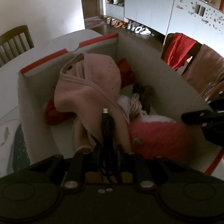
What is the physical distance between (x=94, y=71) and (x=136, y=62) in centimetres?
9.3

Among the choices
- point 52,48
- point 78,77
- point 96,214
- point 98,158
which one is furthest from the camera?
point 52,48

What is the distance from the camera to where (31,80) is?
194mm

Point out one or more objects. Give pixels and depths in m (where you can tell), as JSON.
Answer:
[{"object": "pink garment", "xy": [86, 89], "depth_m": 0.166}, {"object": "bundled black cable", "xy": [107, 127]}]

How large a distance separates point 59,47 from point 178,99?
1.345 ft

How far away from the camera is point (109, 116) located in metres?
0.156

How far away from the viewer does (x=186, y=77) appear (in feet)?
1.604

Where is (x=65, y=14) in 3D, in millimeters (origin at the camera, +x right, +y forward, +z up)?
(-416, 856, 890)

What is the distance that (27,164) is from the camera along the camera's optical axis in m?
0.192

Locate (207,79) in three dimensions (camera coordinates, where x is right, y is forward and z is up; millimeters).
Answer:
(389, 404, 136)

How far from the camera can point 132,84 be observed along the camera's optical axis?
283 mm

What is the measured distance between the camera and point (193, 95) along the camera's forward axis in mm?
153

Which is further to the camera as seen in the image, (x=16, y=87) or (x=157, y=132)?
(x=16, y=87)

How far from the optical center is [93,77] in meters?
0.180

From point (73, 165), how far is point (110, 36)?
239mm

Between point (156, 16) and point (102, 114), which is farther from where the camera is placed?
point (156, 16)

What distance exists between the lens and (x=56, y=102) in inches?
7.12

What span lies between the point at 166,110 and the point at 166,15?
73.31 inches
